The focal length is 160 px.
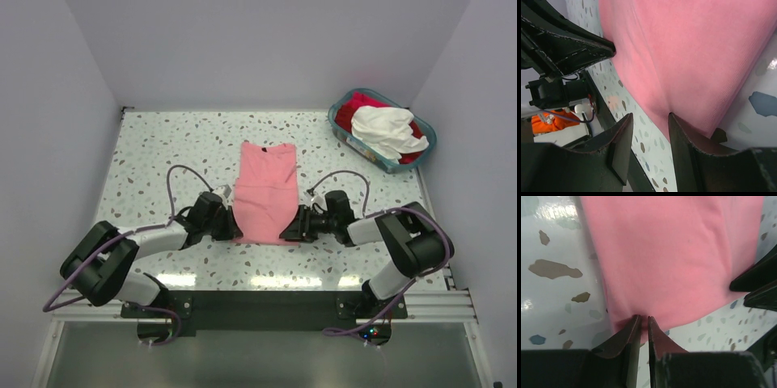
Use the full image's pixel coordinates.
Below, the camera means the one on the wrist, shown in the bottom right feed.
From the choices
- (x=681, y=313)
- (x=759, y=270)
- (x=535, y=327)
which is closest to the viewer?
(x=535, y=327)

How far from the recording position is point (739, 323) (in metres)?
0.268

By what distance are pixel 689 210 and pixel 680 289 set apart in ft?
0.248

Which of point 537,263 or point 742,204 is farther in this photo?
point 742,204

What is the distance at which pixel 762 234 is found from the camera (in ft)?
0.769

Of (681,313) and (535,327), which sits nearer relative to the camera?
(535,327)

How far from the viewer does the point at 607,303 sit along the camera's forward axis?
0.133 meters

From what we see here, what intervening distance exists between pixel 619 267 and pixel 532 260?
5.7 centimetres

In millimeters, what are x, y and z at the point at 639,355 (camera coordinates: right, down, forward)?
(-10, 65, 164)

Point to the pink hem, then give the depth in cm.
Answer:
(674, 259), 15.2 cm

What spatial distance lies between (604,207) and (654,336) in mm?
94

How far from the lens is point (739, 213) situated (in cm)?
18.7

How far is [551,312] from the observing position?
0.114m

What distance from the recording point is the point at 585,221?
0.110 metres

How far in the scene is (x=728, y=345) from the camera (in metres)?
0.267

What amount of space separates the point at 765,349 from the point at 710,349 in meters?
0.208

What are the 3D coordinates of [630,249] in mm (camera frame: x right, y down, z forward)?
(-15, -34, 127)

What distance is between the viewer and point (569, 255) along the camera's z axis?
111 mm
